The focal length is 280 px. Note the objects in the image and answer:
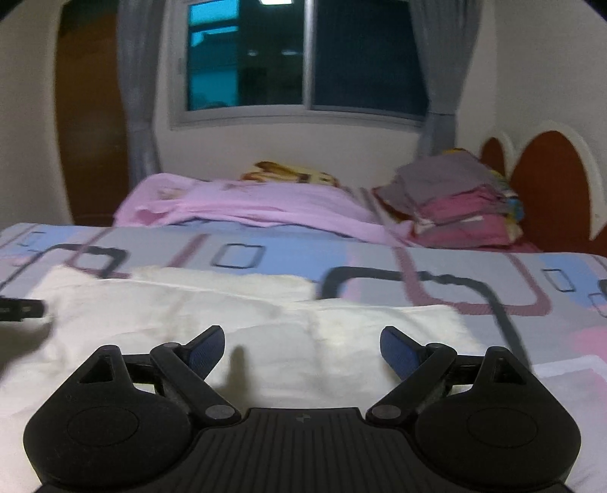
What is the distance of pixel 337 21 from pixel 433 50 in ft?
1.95

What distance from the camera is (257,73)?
1.44 metres

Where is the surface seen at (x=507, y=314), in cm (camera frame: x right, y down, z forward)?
(27.1, 6.8, 29.5)

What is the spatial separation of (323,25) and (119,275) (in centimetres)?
173.5

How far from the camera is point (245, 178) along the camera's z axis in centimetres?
133.3

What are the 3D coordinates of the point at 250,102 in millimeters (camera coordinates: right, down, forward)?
(-304, -978, 1532)

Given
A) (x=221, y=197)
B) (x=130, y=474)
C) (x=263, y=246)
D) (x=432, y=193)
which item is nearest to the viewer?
(x=130, y=474)

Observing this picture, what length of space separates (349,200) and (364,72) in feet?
3.91

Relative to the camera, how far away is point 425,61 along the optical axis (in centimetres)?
122.5

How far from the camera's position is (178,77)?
1.42 m

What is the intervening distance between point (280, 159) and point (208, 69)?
30.90 inches

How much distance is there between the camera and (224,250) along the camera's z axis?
1.404ft

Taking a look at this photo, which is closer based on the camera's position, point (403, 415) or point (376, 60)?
point (403, 415)

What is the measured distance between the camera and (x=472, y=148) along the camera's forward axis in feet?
4.83

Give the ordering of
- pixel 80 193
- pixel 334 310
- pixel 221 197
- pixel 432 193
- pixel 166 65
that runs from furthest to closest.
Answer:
1. pixel 80 193
2. pixel 166 65
3. pixel 432 193
4. pixel 221 197
5. pixel 334 310

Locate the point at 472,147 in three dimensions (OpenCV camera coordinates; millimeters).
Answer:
(1097, -732, 1466)

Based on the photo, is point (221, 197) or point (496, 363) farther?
point (221, 197)

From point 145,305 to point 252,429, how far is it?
200mm

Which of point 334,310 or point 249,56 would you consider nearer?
point 334,310

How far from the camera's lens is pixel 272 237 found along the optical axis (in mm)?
468

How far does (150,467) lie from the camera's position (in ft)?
0.12

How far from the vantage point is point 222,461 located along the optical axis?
41 millimetres

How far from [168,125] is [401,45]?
155.8cm
